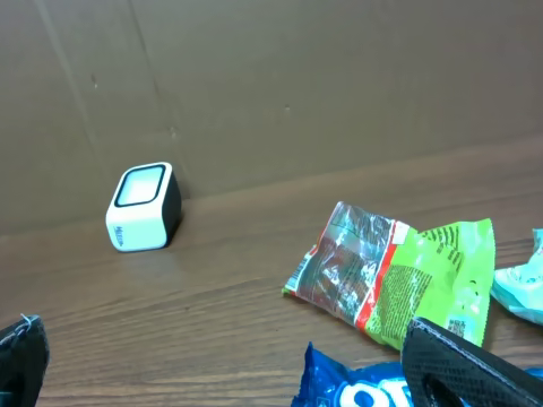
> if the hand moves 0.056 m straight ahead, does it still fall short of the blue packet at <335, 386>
Yes
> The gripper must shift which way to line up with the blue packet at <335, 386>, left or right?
Right
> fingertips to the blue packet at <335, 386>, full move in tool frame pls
0.070 m right, then 0.130 m down, then 0.089 m forward
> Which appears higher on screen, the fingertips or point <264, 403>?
The fingertips
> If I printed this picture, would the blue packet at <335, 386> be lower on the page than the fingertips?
Yes
